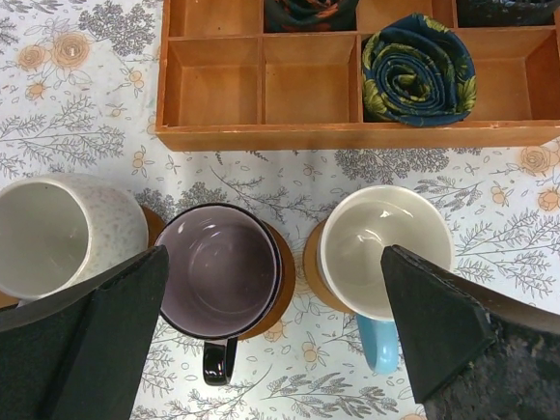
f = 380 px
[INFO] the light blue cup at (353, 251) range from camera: 33.9 centimetres
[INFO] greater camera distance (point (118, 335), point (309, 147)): Point (309, 147)
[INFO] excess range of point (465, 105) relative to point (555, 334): 23.4 centimetres
